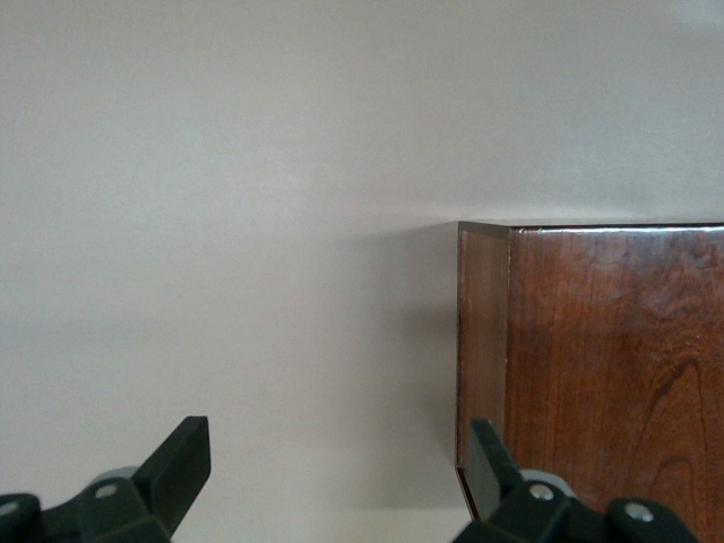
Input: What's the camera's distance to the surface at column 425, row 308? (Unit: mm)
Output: 583
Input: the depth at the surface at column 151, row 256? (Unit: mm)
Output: 575
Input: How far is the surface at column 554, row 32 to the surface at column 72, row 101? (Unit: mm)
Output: 606
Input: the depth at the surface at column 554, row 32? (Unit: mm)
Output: 532
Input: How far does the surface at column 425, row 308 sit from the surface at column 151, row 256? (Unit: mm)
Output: 369
